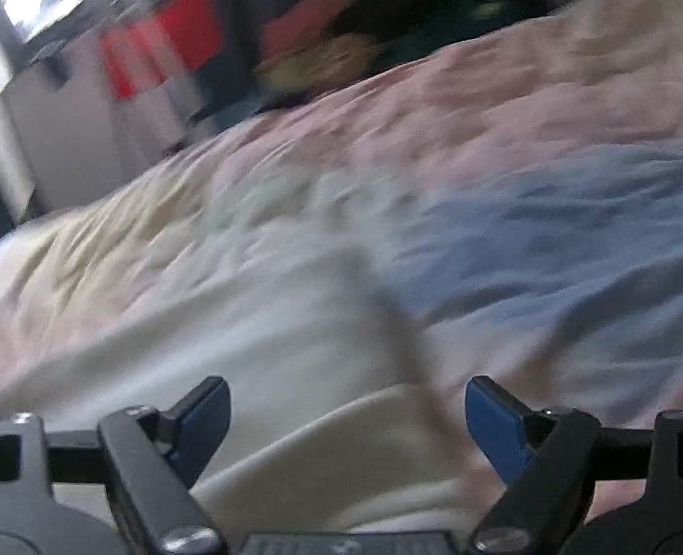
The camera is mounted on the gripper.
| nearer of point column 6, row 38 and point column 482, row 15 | point column 482, row 15 |
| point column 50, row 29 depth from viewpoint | 144.1 cm |
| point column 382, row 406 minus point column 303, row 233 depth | -20.8 cm |
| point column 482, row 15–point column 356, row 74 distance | 33.1 cm |
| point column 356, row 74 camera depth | 115.1 cm |
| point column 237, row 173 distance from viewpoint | 57.5 cm |
